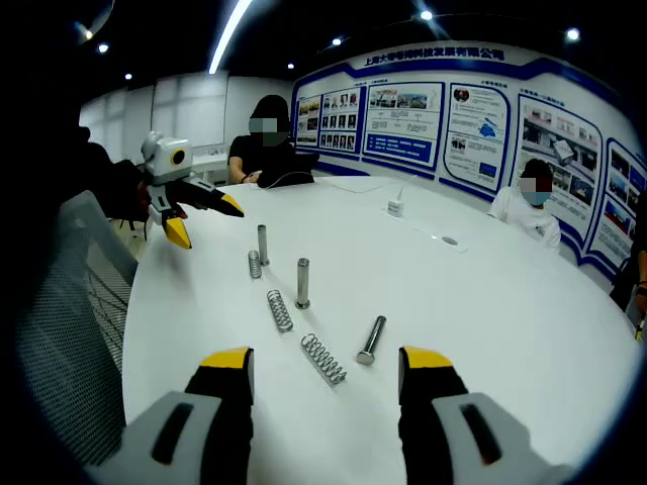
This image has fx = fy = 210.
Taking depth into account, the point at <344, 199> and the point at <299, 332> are 51 centimeters apart.
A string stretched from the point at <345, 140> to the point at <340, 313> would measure 329 centimeters.
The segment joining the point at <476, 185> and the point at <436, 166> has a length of 50 centimeters.
